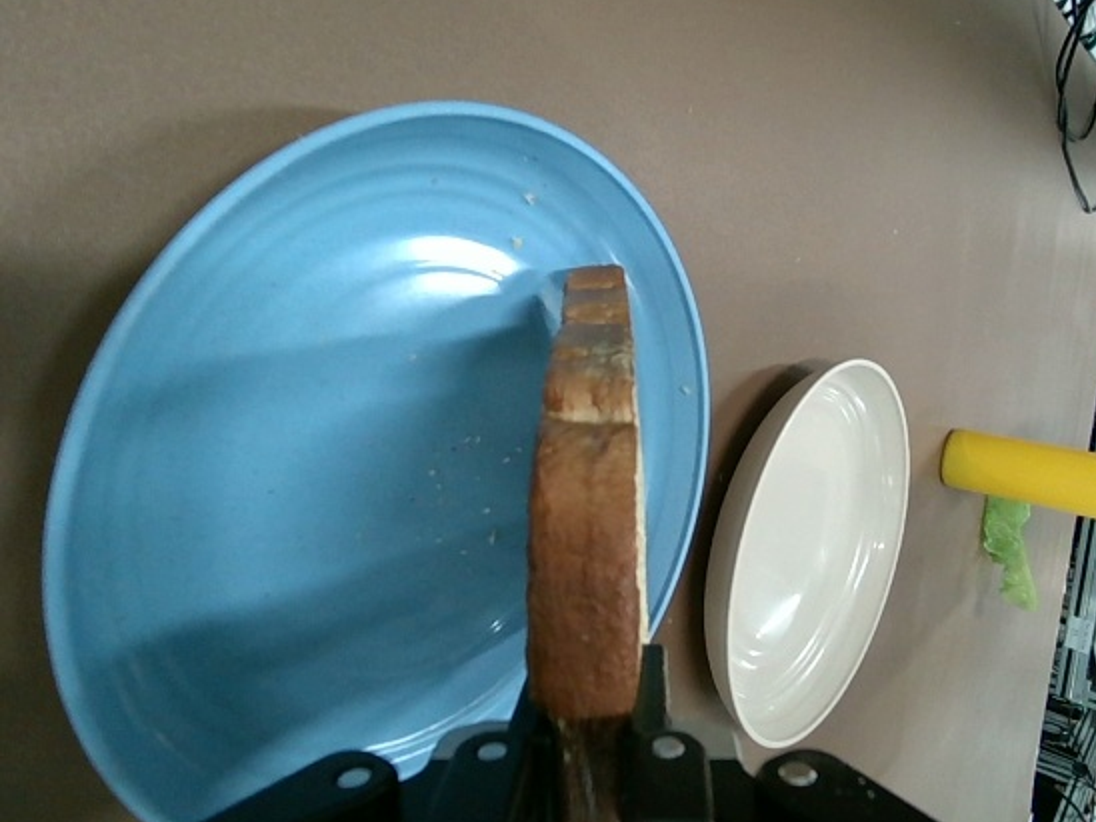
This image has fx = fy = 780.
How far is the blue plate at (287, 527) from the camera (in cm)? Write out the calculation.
Real span: about 18.9 cm
Edges: (49, 636), (679, 264)
Span in the image = sqrt((679 - 49)^2 + (636 - 264)^2) = 732 px
Depth = focal length * real span / span in the image = 780 * 18.9 / 732 = 20.1 cm
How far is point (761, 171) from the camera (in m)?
0.344
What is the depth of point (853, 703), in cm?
54.7
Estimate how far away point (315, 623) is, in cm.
19.6
